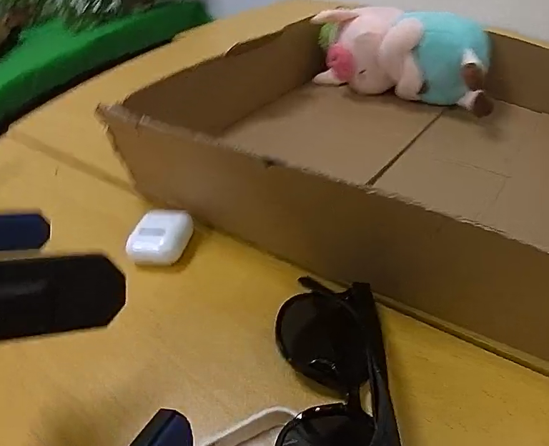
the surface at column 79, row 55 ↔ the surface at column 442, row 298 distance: 115 centimeters.
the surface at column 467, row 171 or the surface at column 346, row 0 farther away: The surface at column 346, row 0.
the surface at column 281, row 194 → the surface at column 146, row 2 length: 123 centimeters.
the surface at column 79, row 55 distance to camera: 104 centimeters.
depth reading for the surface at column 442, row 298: 21 centimeters.
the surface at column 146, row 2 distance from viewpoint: 119 centimeters.
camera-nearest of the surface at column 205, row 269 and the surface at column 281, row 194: The surface at column 281, row 194.
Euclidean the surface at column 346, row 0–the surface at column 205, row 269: 94 centimeters.
